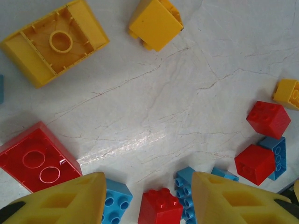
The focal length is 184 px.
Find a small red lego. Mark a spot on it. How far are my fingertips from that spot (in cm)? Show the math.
Where the fingertips would meet: pixel (148, 181), depth ≈ 9.3 cm
Small red lego: pixel (161, 205), depth ≈ 17.5 cm
Forward = object depth - fingertip depth = 17.5 - 9.3 = 8.2 cm
Right of the fingertips ≈ 1.3 cm
Down from the fingertips ≈ 5.4 cm
Distance = √(forward² + right² + down²) = √(8.2² + 1.3² + 5.4²) = 9.9 cm
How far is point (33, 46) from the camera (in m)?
0.106
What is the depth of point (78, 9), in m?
0.114
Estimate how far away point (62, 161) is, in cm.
13.0
